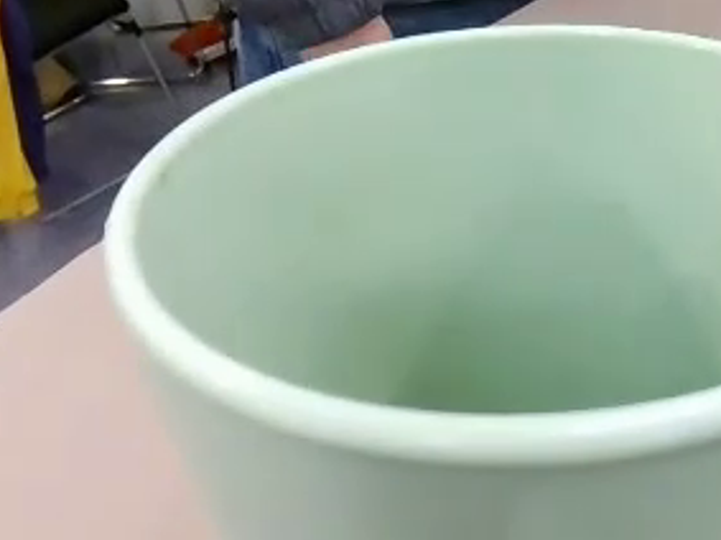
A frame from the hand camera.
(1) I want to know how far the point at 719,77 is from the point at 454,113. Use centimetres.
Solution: 3.2
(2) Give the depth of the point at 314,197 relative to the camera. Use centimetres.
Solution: 11.0
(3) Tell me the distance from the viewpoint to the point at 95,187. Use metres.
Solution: 2.155
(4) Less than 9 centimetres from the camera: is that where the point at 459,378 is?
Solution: no
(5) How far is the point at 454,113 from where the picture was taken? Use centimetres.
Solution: 11.1
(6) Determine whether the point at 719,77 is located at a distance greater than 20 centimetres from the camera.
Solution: no
